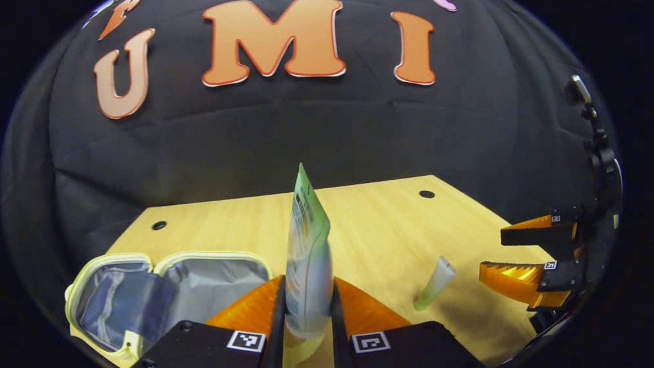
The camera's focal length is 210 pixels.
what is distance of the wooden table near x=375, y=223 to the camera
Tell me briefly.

Approximately 52.3 cm.

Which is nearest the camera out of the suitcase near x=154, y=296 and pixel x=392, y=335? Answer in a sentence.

It's pixel x=392, y=335.

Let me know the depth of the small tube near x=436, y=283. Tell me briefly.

Looks like 23.1 cm.

